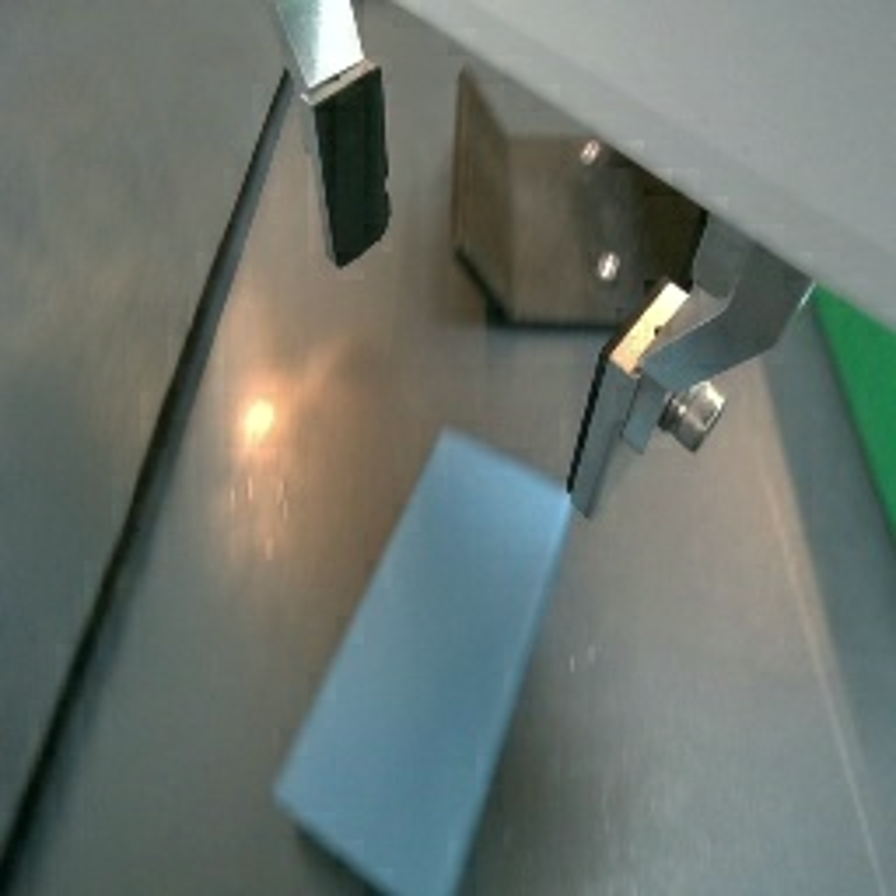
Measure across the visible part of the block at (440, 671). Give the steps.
True size ≈ 4.8 cm
Opposite edges: (351, 630), (513, 705)
Size in the image = √((513 - 351)² + (705 - 630)²) = 179 px
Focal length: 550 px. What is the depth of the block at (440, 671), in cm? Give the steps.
Depth = focal length × true size / size in the image = 550 × 4.8 / 179 = 14.7 cm
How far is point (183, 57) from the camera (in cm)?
30.1
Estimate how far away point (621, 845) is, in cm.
15.9
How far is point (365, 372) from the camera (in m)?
0.248
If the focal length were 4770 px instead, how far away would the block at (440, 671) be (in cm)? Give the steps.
Depth = focal length × true size / size in the image = 4770 × 4.8 / 179 = 127.9 cm
